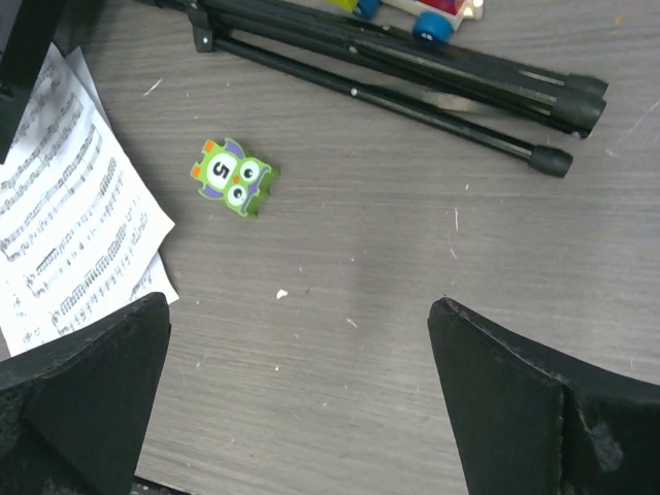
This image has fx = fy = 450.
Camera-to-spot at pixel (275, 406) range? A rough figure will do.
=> The spot at pixel (275, 406) sits about 37 cm away.
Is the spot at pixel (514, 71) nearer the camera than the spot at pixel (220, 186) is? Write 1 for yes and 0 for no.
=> 1
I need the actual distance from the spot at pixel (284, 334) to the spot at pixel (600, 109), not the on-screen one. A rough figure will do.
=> Looks like 27 cm.
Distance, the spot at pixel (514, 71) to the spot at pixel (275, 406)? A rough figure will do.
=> approx 30 cm
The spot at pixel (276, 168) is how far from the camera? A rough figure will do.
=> I'd estimate 38 cm.
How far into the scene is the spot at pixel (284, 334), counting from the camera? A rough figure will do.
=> The camera is 37 cm from the spot at pixel (284, 334).
